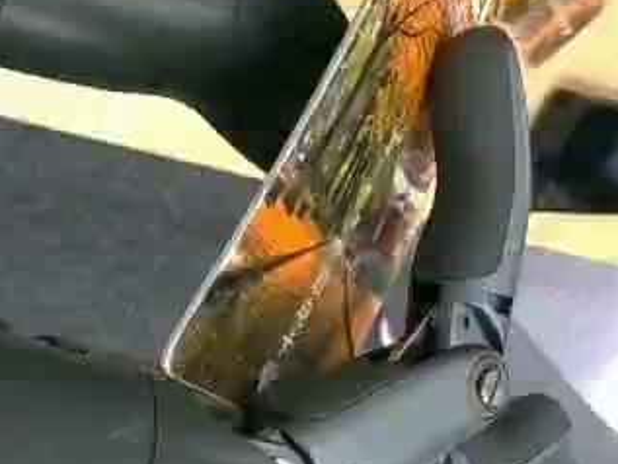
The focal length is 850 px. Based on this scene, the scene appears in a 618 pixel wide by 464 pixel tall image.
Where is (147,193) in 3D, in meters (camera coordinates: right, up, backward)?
(-0.234, 0.058, -1.290)

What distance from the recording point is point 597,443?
125.1cm

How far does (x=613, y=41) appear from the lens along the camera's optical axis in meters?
0.451

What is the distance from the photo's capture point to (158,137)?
0.344m

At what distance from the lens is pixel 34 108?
30.7 cm

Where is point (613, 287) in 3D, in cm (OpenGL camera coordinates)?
(87.6, -16.1, -234.5)

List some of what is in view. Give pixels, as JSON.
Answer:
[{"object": "card", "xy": [373, 116]}]

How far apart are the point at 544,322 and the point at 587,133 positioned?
6.149ft

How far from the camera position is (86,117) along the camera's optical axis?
12.62 inches

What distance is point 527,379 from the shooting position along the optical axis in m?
1.312

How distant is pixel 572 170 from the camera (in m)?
0.493

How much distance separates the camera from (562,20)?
0.413 metres
